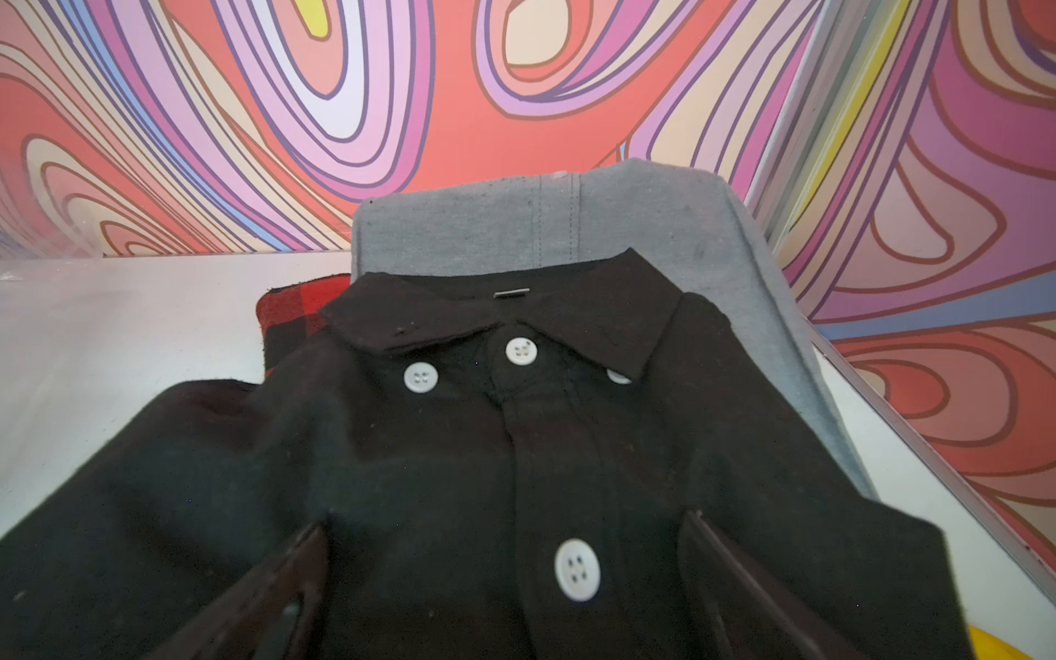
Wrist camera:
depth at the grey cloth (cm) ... 23
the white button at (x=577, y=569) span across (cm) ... 1
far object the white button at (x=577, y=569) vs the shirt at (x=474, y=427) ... shirt
